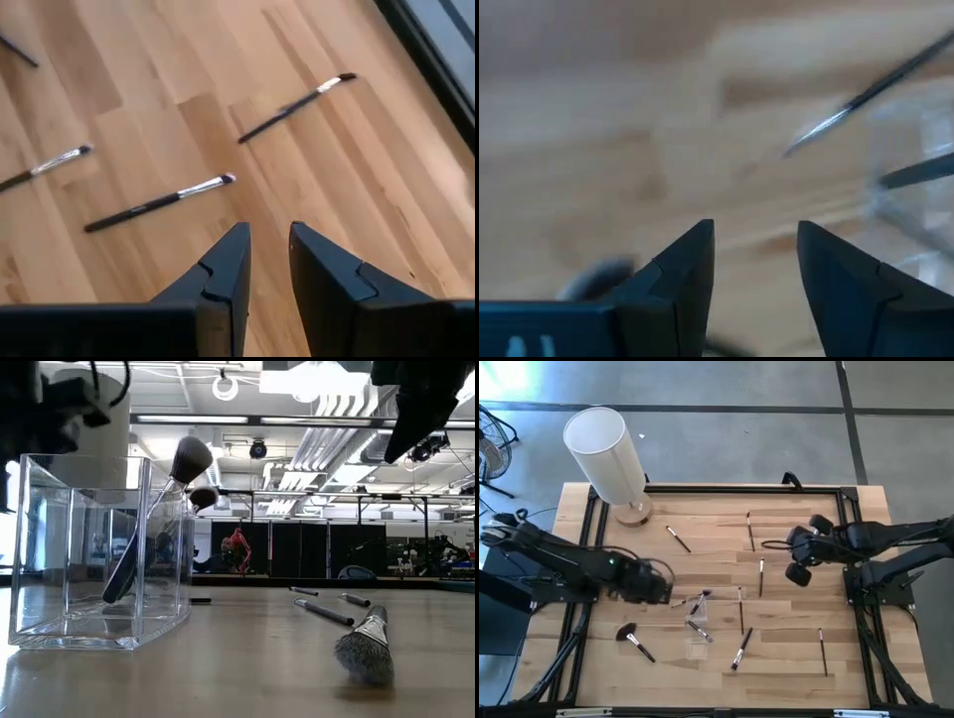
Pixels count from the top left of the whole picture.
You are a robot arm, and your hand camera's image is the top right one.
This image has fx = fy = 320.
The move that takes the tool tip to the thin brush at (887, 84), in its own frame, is 0.086 m right, 0.044 m up and 0.110 m forward.
